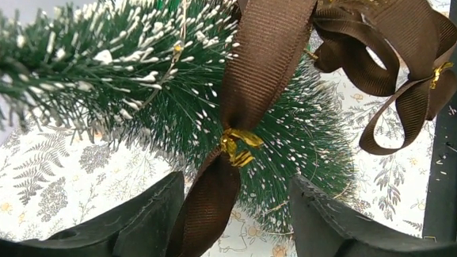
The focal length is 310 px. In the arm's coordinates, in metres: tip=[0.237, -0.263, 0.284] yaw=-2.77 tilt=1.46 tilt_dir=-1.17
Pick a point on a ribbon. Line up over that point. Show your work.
Ribbon: at (384, 15)
Spot straight below the gripper: (234, 181)
Offset right in the image: about 0.066 m
Offset up in the image: about 0.035 m
Image right, in the arm's axes = (cos(yaw), sin(yaw)) = (cos(-2.77), sin(-2.77)) = (-0.932, -0.363)
Image up, in the arm's axes = (-sin(yaw), cos(yaw)) = (0.363, -0.932)
Move = offset right * image right + offset up * image up = 0.066 * (-0.932, -0.363) + 0.035 * (0.363, -0.932) = (-0.049, -0.057) m
New position = tip + move = (0.237, -0.263) + (-0.049, -0.057) = (0.188, -0.320) m
Length of the move = sqrt((-0.049)^2 + (-0.057)^2) = 0.075 m
Lined up to begin with (within 0.02 m)? 0.075 >= 0.02, so no
